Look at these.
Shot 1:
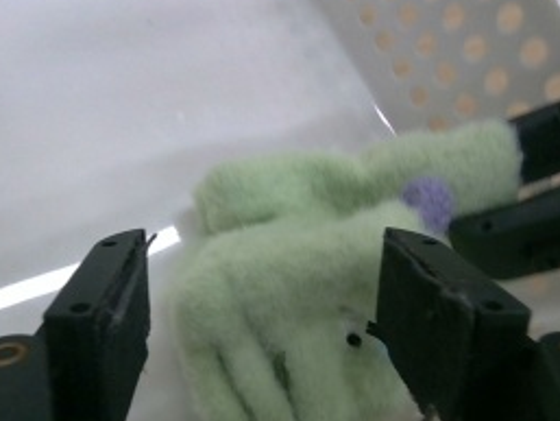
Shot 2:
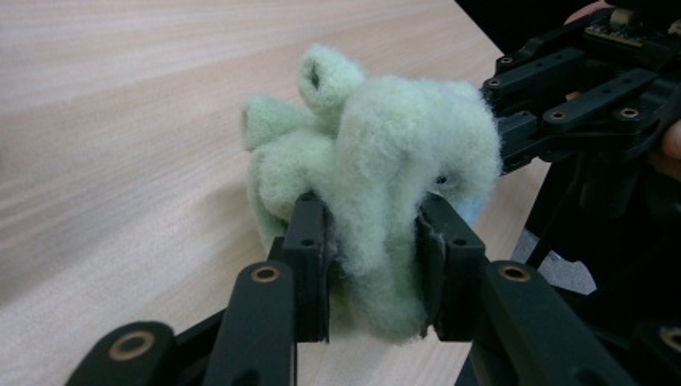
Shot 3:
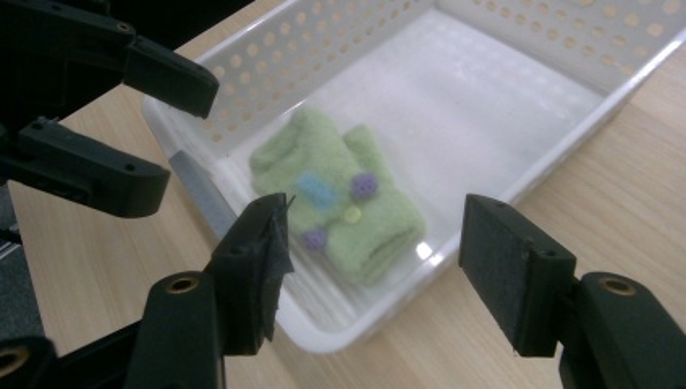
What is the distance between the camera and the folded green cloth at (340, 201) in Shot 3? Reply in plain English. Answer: Looks like 20.6 cm.
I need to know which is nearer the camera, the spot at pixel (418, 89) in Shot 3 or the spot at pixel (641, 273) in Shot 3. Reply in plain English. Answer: Going with the spot at pixel (641, 273) in Shot 3.
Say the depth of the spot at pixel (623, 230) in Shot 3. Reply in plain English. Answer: It's 21.2 cm away.
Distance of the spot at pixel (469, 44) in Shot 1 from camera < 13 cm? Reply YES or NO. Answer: NO
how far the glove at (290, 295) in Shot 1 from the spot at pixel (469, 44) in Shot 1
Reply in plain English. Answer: Approximately 12.7 cm.
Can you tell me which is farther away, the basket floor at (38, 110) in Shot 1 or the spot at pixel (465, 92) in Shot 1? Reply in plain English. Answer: The farther one is the spot at pixel (465, 92) in Shot 1.
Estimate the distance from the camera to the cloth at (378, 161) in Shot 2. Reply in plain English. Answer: Approximately 7.8 cm.
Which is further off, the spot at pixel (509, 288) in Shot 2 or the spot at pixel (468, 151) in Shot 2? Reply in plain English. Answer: I'd go with the spot at pixel (468, 151) in Shot 2.
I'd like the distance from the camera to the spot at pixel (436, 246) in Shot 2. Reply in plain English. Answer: I'd estimate 7.6 cm.
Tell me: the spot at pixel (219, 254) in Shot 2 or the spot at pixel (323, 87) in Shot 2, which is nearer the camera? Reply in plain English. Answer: It looks like the spot at pixel (323, 87) in Shot 2 is nearer.
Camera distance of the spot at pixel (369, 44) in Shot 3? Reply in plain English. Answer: Looks like 31.8 cm.
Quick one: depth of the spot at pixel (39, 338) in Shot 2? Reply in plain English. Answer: Around 9.3 cm.
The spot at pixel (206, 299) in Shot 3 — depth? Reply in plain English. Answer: I'd estimate 6.1 cm.
